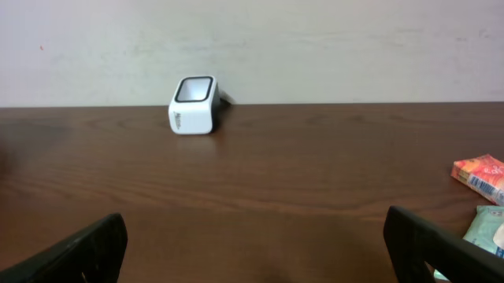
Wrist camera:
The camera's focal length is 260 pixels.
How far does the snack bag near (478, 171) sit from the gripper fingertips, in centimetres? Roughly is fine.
Approximately 38 centimetres
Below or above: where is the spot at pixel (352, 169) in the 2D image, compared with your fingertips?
Above
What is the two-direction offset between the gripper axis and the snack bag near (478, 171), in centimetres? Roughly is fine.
Right by 30 centimetres, down by 10 centimetres
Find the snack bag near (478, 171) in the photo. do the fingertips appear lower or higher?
Lower
